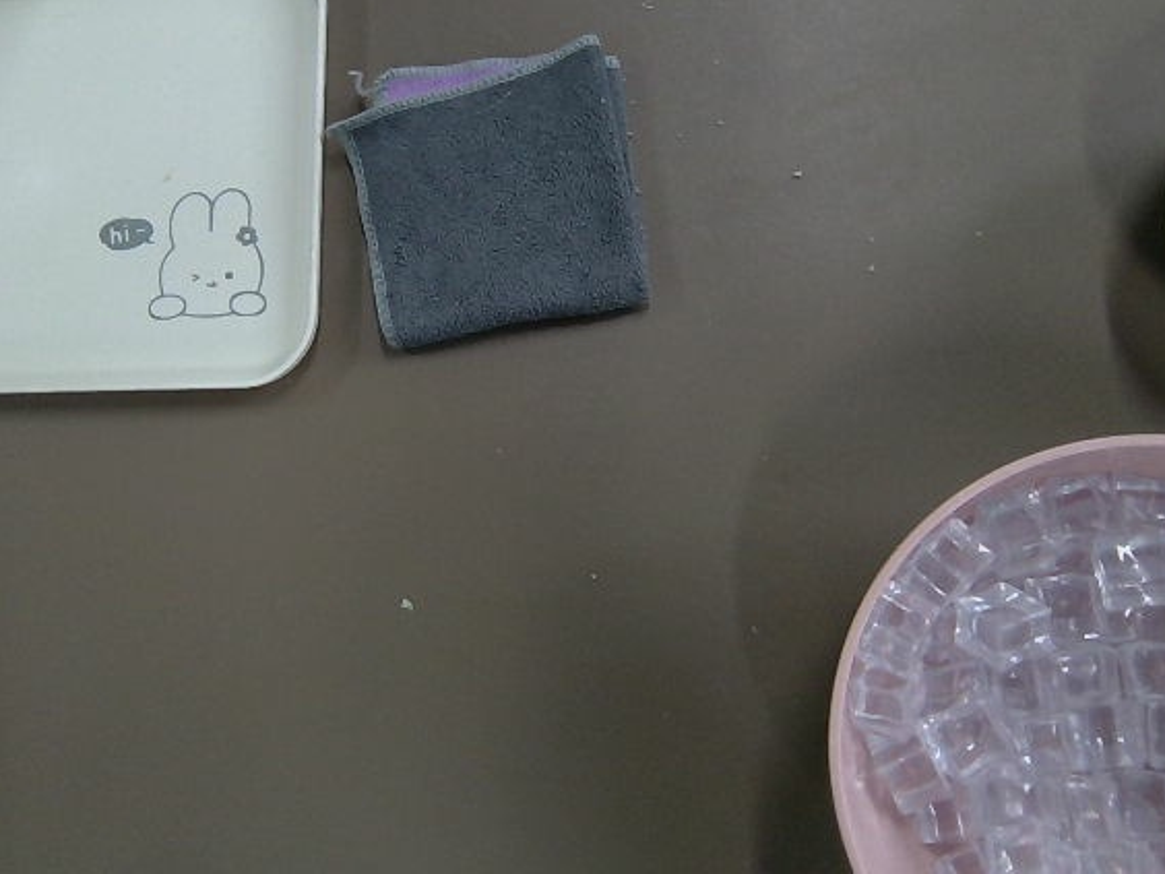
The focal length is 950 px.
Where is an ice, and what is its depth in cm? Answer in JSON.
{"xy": [1002, 620], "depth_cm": 33.6}
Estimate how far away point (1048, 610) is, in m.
0.333
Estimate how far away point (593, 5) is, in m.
0.449
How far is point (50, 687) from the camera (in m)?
0.444
